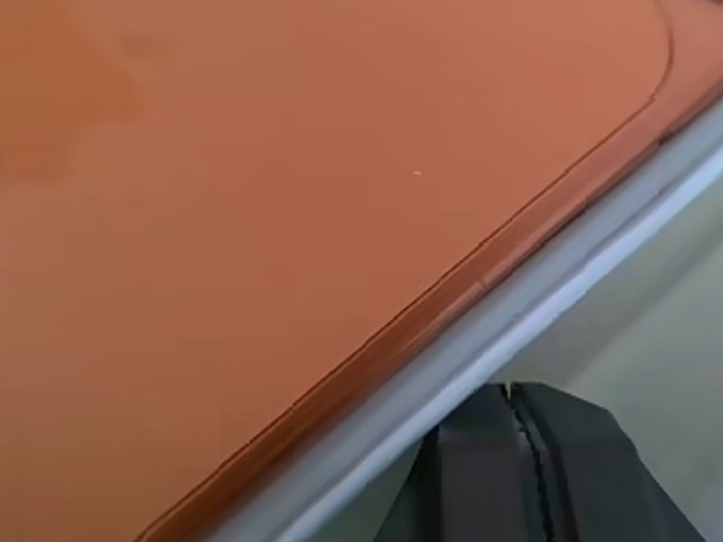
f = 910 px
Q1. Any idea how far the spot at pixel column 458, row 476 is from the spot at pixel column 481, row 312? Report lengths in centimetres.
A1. Looks like 2.0 centimetres.

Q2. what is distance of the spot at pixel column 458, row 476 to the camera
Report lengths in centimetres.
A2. 6.8 centimetres from the camera.

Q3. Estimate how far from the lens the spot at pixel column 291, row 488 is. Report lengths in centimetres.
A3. The camera is 7.9 centimetres from the spot at pixel column 291, row 488.

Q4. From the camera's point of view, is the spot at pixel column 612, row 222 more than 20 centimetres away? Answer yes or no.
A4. No

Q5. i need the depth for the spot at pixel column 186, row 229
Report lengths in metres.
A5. Roughly 0.079 metres.

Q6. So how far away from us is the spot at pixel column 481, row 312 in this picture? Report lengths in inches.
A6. About 3.3 inches from the camera.

